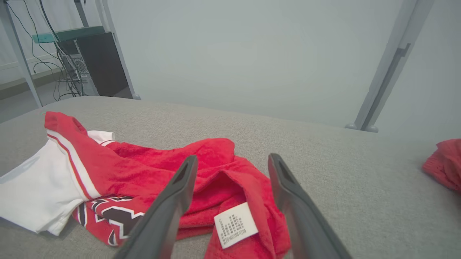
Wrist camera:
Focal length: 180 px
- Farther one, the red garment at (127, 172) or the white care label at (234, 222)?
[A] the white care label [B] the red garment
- B
